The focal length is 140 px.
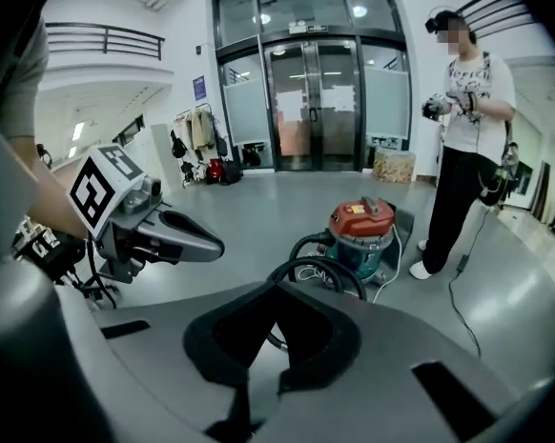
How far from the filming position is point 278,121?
7.664 ft

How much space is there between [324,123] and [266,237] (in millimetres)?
2299

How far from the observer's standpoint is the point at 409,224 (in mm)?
587

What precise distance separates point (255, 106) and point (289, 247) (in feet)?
8.913

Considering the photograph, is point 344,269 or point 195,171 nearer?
point 344,269

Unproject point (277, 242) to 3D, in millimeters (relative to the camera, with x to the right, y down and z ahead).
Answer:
(-4, 174, 1190)

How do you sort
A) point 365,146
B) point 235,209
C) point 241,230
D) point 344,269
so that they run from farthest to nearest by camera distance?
point 365,146, point 235,209, point 241,230, point 344,269

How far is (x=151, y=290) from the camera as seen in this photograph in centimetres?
82.0

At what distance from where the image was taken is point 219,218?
1.605 metres

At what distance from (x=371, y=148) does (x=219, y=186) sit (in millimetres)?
2952

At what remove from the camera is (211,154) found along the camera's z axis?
8.384 feet

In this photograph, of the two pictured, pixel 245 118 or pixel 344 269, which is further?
pixel 245 118

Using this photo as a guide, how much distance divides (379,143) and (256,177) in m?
2.436

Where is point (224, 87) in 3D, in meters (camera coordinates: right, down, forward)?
(-1.066, -2.667, 2.101)

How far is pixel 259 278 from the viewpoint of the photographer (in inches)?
35.96

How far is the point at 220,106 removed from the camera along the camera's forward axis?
2.202 m

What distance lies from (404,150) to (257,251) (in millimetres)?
3195

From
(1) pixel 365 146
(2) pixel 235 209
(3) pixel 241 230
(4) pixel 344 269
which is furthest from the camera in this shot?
(1) pixel 365 146

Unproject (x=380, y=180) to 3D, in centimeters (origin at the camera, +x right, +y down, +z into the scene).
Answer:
(174.3, -67.5, 208.7)

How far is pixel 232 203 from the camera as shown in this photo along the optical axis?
188.4cm

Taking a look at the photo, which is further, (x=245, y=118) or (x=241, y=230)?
(x=245, y=118)

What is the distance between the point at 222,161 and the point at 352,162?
246.4 centimetres

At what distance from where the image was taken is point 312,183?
86.67 inches
